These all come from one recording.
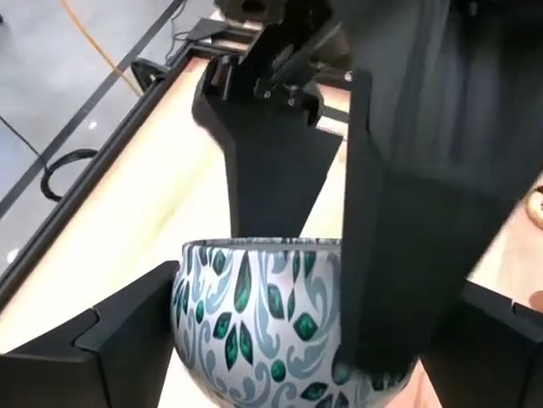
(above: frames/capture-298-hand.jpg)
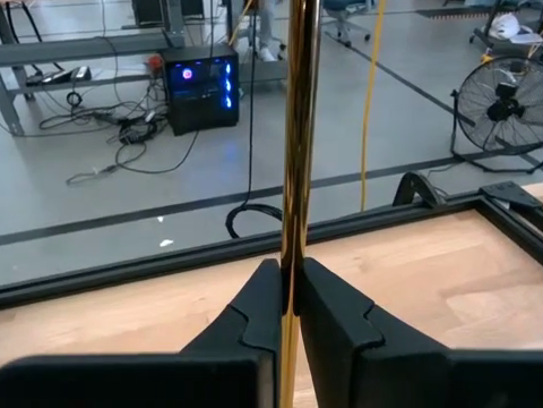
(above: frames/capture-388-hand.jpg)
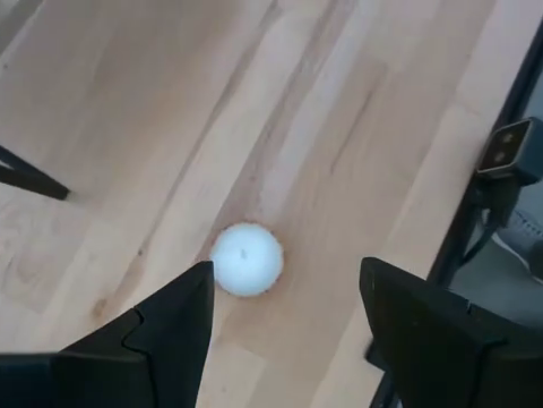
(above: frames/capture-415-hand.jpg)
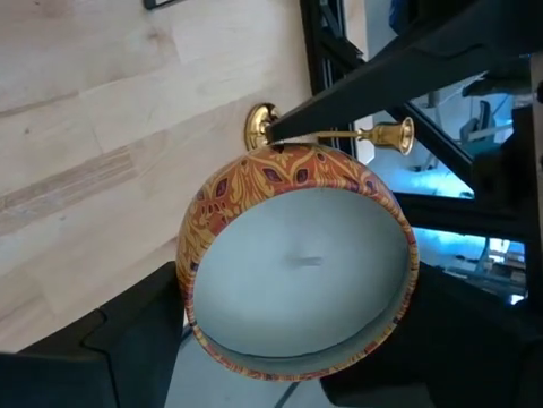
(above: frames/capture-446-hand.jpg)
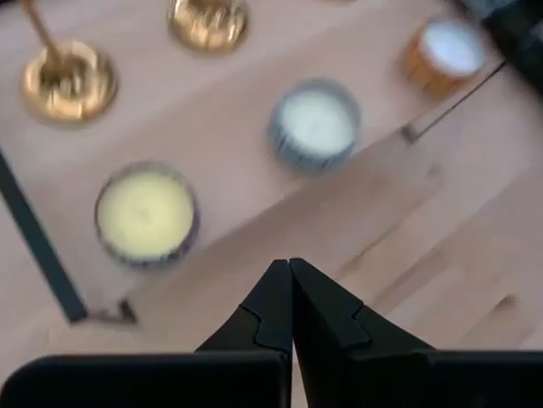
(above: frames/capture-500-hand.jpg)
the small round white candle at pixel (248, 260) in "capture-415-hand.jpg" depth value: 28.4 centimetres.
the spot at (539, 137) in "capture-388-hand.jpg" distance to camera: 208.8 centimetres.
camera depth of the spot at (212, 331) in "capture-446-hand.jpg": 9.4 centimetres.
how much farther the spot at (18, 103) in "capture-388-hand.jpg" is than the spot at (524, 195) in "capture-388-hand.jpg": 204.8 centimetres.
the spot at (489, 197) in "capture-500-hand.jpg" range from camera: 48.2 centimetres.
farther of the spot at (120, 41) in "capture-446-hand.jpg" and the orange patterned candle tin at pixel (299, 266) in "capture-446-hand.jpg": The spot at (120, 41) in "capture-446-hand.jpg".
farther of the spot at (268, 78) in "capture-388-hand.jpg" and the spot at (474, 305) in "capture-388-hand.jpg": The spot at (268, 78) in "capture-388-hand.jpg".
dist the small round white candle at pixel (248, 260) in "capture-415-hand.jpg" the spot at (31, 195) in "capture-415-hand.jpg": 20.2 centimetres.
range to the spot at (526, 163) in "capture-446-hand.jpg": 11.8 centimetres.
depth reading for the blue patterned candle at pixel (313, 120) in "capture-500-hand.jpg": 25.7 centimetres.
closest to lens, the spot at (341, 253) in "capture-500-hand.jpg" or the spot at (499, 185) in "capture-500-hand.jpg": The spot at (341, 253) in "capture-500-hand.jpg".
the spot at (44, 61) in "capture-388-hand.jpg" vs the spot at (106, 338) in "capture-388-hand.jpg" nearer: The spot at (106, 338) in "capture-388-hand.jpg".
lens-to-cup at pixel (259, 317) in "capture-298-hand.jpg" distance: 6.9 centimetres.
